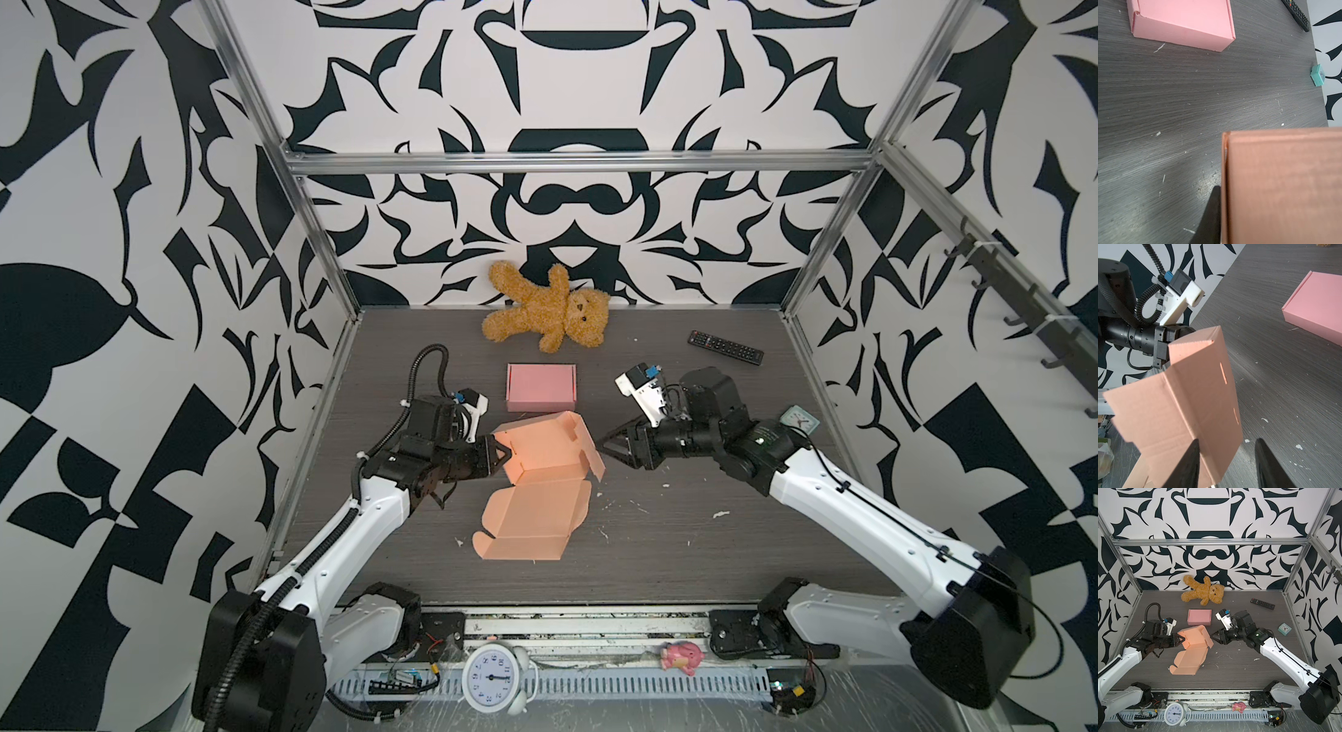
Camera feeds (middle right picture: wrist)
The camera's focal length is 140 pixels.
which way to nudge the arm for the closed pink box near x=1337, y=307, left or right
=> My answer: right.
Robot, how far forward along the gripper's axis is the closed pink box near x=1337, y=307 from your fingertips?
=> 21.1 cm along the approach axis.
